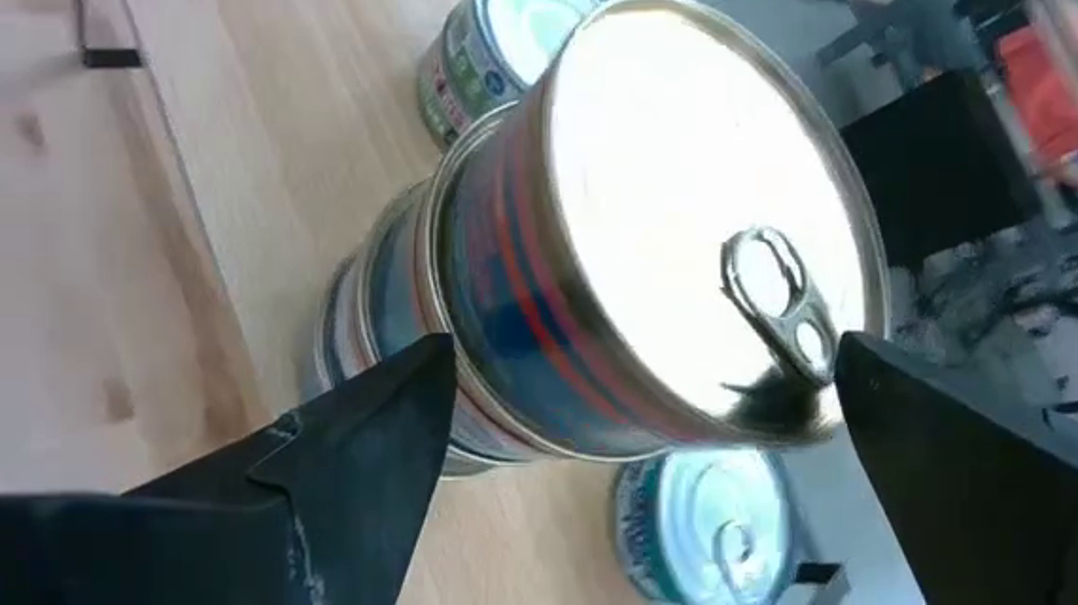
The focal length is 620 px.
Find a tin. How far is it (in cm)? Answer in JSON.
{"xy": [657, 214], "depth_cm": 10.4}
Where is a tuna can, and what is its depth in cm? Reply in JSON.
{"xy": [515, 17], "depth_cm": 24.2}
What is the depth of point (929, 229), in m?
2.326
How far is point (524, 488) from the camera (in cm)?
24.7
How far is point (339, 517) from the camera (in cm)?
6.7
